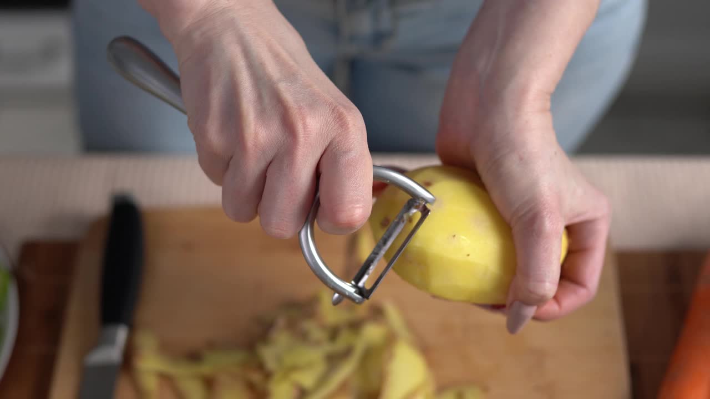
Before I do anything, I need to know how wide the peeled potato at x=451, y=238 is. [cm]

Approximately 6.1 cm.

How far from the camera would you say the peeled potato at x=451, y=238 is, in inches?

Approximately 18.9 in.

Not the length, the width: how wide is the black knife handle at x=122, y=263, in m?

Approximately 0.025 m.

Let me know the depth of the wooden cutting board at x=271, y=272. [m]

Approximately 0.631 m.

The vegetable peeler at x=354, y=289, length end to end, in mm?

Approximately 171 mm.

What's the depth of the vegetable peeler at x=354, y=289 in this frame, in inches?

Approximately 17.5 in.

